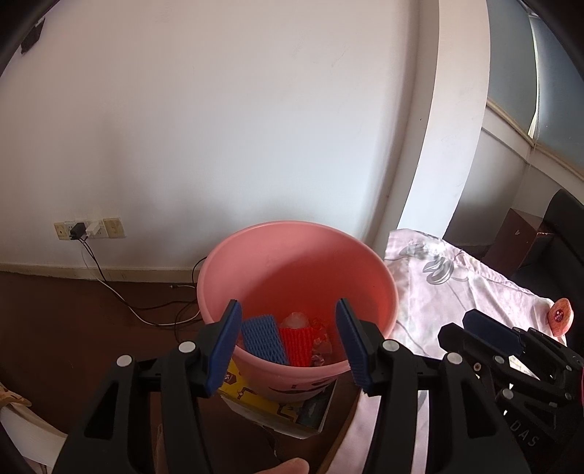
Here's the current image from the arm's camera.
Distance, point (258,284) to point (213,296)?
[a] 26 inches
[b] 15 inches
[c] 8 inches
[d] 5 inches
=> d
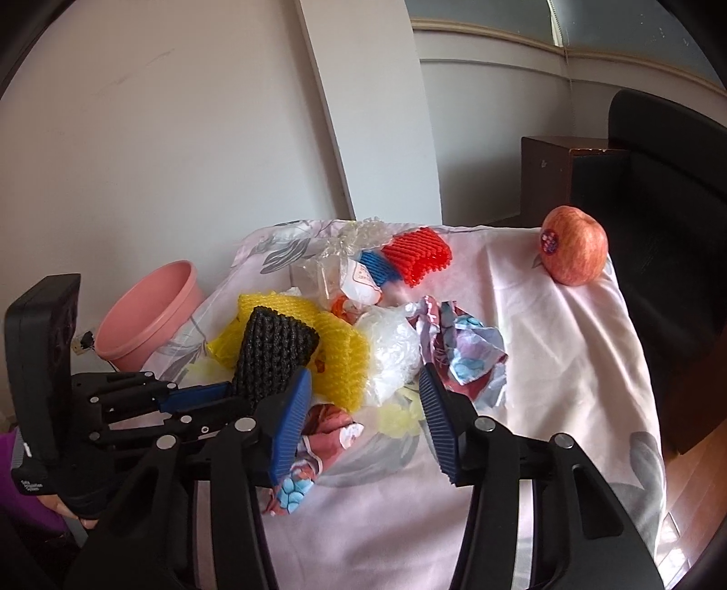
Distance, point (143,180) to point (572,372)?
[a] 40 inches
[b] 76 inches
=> a
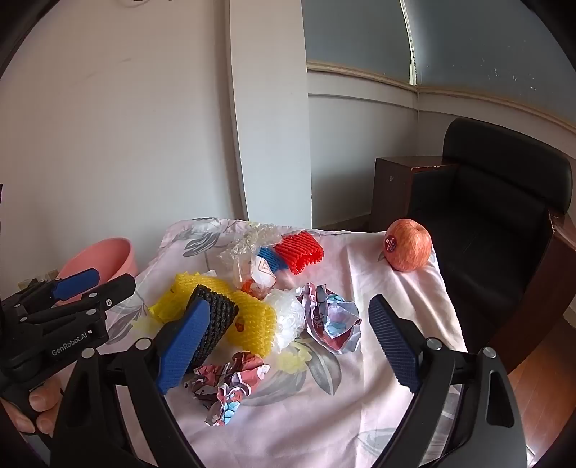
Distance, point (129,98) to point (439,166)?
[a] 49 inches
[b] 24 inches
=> a
